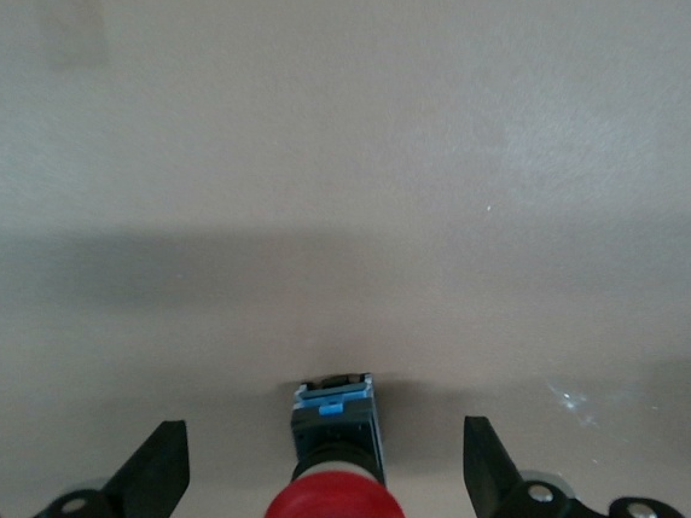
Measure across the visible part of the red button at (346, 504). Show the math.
Actual size: about 3.3 cm
Endpoints: (271, 504), (398, 504)
Apparent size = 398 - 271 = 127 px
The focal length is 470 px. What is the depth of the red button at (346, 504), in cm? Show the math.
Distance from the camera = focal length * actual size / apparent size = 470 * 3.3 / 127 = 12.2 cm
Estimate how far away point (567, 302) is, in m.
0.190
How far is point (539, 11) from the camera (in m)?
0.177
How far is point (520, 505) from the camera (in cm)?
10.1
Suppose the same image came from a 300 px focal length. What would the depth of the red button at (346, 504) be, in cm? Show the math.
Distance from the camera = focal length * actual size / apparent size = 300 * 3.3 / 127 = 7.8 cm
